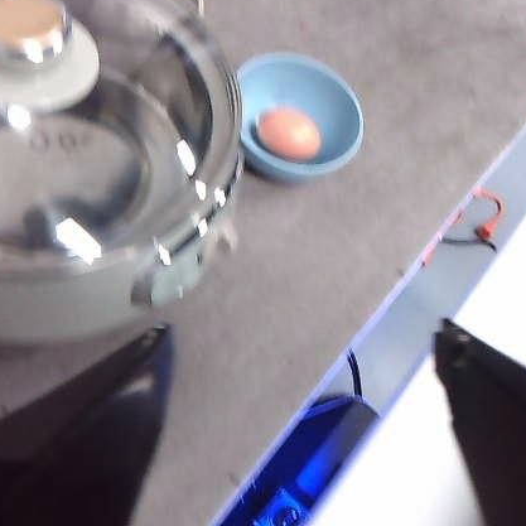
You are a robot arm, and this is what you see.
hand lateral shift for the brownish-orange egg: Left: 1.5 centimetres
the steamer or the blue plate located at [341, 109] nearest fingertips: The steamer
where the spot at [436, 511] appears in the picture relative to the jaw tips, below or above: Below
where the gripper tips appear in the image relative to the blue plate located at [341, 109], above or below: Below
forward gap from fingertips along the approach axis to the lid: 30.6 centimetres
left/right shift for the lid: Left: 18.2 centimetres
